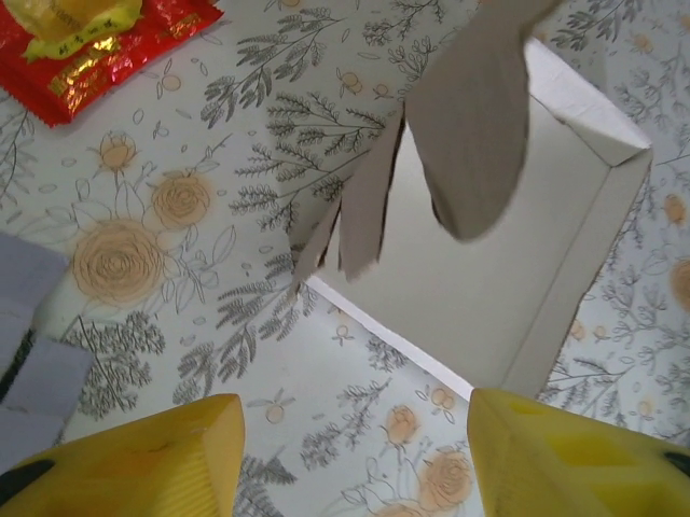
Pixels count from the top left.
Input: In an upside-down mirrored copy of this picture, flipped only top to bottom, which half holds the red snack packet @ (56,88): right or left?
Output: Left
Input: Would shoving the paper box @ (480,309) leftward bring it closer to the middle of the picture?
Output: Yes
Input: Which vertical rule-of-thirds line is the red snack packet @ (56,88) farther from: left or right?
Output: Right
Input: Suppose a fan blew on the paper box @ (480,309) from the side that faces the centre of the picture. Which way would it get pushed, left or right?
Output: Right
